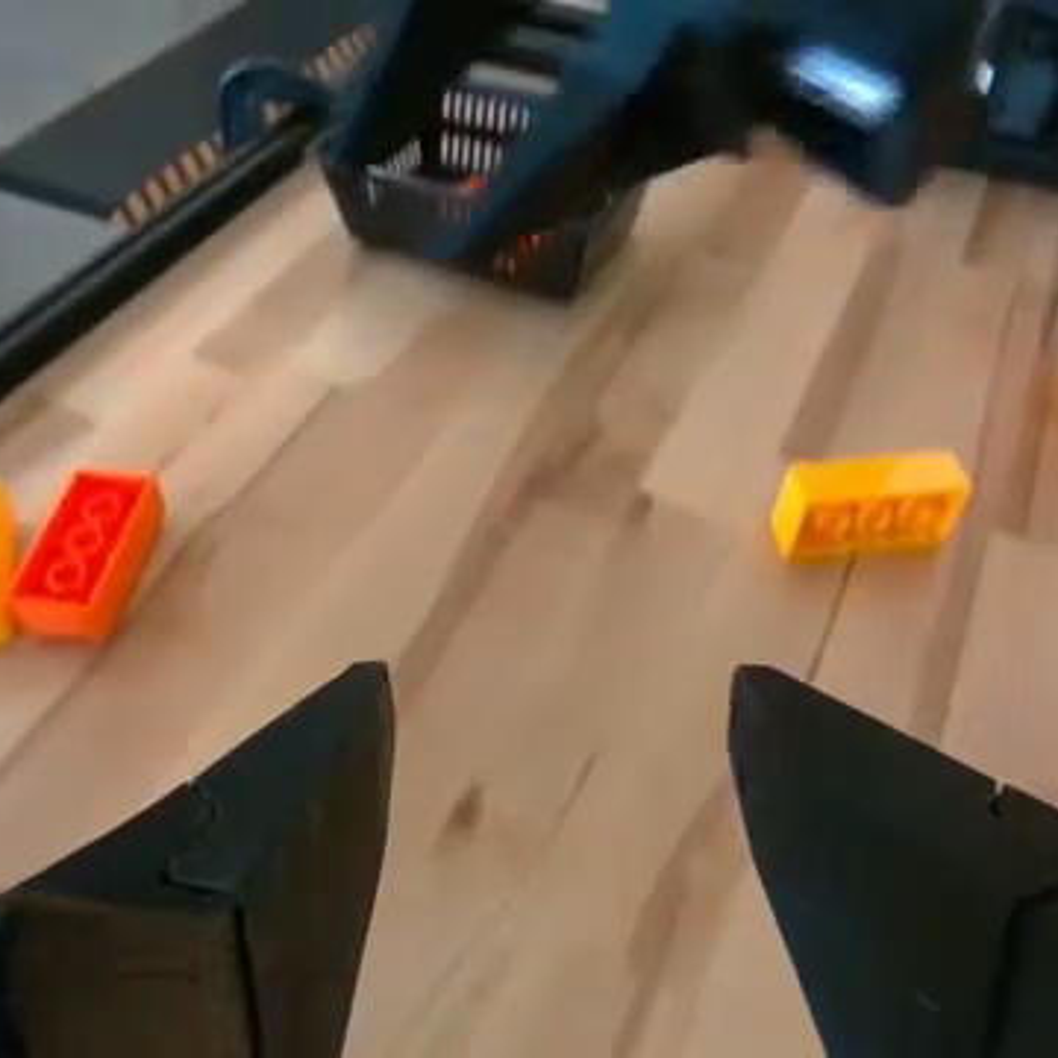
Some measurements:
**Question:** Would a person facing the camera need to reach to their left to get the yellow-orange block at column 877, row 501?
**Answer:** yes

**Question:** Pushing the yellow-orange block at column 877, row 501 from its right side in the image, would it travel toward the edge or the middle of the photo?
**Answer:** the middle

